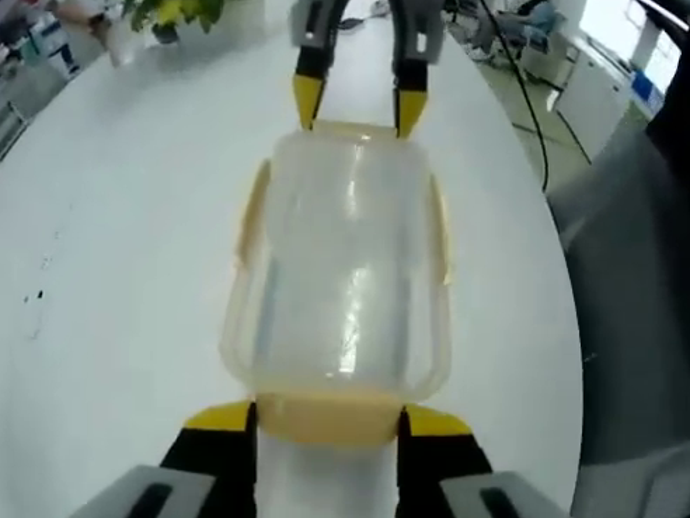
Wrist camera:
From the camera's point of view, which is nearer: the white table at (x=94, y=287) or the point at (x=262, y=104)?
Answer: The white table at (x=94, y=287).
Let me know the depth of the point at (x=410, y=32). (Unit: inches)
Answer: 5.8 in.
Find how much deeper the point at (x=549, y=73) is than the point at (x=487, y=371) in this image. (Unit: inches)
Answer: 90.7 in.
